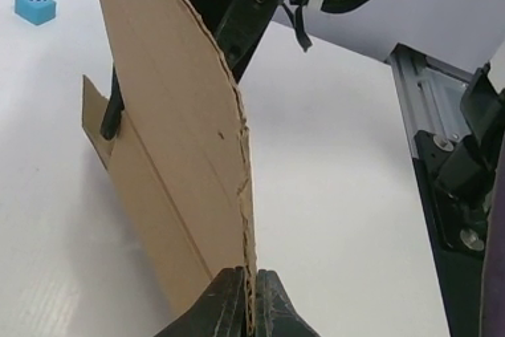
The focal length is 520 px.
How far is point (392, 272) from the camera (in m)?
0.493
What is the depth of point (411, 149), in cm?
64.8
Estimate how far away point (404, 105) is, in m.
0.714
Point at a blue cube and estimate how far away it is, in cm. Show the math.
Pixel: (35, 4)
Opposite edges: (15, 7), (56, 7)
Size in pixels = 56 − 15 = 41 px
Actual size ≈ 4.0 cm
Depth = focal length × actual size / size in pixels = 520 × 4.0 / 41 = 50.7 cm
